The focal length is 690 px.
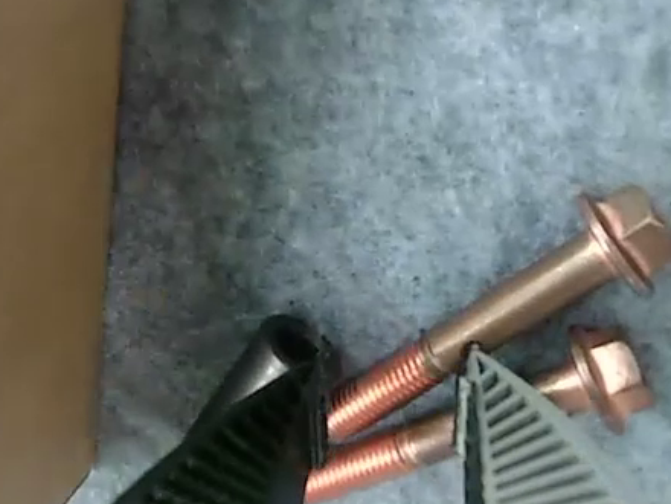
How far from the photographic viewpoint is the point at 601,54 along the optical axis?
11.2cm

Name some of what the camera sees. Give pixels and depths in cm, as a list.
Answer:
- longer bolt [522,301]: 12.0 cm
- shorter bolt [606,379]: 11.8 cm

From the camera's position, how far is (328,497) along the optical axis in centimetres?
14.7

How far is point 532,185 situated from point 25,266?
3.36 inches

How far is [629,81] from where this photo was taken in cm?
11.3

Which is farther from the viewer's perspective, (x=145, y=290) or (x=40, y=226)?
(x=145, y=290)

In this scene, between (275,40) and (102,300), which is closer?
(275,40)

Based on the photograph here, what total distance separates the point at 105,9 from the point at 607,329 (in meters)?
0.10

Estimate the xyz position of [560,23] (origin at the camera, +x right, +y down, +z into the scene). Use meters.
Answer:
(0.037, -0.037, 0.112)

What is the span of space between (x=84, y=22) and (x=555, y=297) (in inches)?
3.51

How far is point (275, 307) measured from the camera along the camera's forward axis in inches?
5.46

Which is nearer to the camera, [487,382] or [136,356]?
[487,382]

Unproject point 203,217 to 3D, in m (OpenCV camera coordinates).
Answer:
(-0.026, -0.007, 0.135)

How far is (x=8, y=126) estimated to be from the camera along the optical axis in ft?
0.32

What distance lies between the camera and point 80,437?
148 millimetres

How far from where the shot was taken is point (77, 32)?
11.0cm

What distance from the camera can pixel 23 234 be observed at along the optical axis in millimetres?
107
